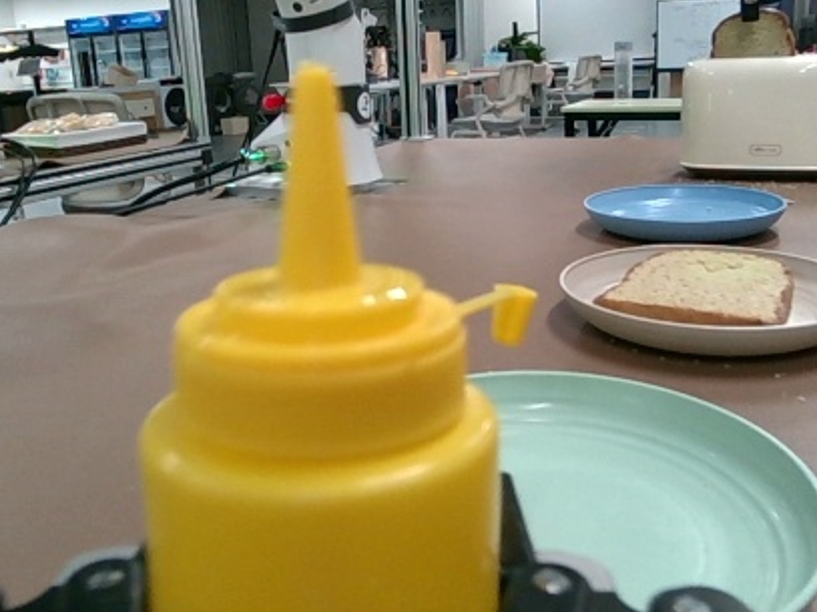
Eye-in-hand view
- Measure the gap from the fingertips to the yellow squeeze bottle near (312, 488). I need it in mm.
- ~79 mm
